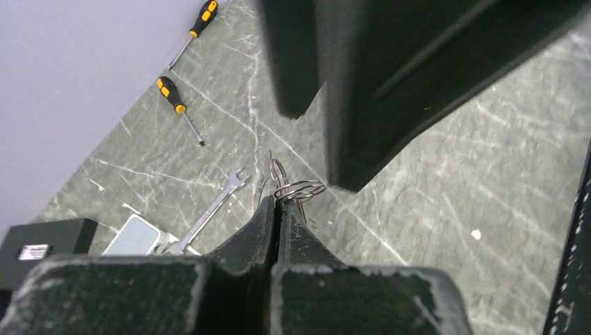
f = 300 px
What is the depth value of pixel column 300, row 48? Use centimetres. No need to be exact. About 13 cm from the camera.
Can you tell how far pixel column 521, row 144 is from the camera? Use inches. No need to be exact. Around 14 in.
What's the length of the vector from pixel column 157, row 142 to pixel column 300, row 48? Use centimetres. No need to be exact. 48 cm
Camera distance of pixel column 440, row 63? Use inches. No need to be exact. Around 3 in.
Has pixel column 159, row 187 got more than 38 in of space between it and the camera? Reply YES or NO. NO
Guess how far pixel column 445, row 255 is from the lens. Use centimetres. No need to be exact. 32 cm, roughly.
